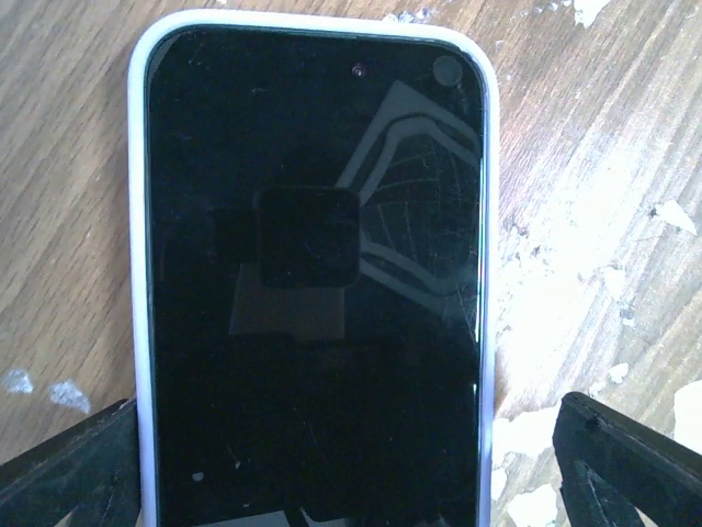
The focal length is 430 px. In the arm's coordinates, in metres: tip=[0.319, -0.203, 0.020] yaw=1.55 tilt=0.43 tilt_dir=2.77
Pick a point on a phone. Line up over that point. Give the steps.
Phone: pixel (313, 275)
Spot straight below the gripper: (349, 414)
Gap right in the picture ≈ -0.008 m
Gap up in the picture ≈ 0.033 m
Picture right, in the arm's axes = (cos(yaw), sin(yaw)) = (cos(1.55), sin(1.55)) = (0.021, 1.000)
Picture up, in the arm's axes = (-sin(yaw), cos(yaw)) = (-1.000, 0.021)
Move = gap right * picture right + gap up * picture up = -0.008 * (0.021, 1.000) + 0.033 * (-1.000, 0.021) = (-0.033, -0.007) m
Target = tip + move = (0.319, -0.203) + (-0.033, -0.007) = (0.286, -0.210) m
Length of the move = sqrt((-0.033)^2 + (-0.007)^2) = 0.034 m
Lined up before the move (within 0.02 m)? 0.034 >= 0.02, so no
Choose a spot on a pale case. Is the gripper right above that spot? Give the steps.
Pale case: pixel (139, 275)
Spot straight below the gripper: (349, 414)
Gap right in the picture ≈ -0.044 m
Gap up in the picture ≈ 0.034 m
Picture right, in the arm's axes = (cos(yaw), sin(yaw)) = (cos(1.55), sin(1.55)) = (0.021, 1.000)
Picture up, in the arm's axes = (-sin(yaw), cos(yaw)) = (-1.000, 0.021)
Move = gap right * picture right + gap up * picture up = -0.044 * (0.021, 1.000) + 0.034 * (-1.000, 0.021) = (-0.035, -0.043) m
Target = tip + move = (0.319, -0.203) + (-0.035, -0.043) = (0.284, -0.246) m
Length of the move = sqrt((-0.035)^2 + (-0.043)^2) = 0.055 m
Lined up (within 0.02 m)? 0.055 >= 0.02, so no
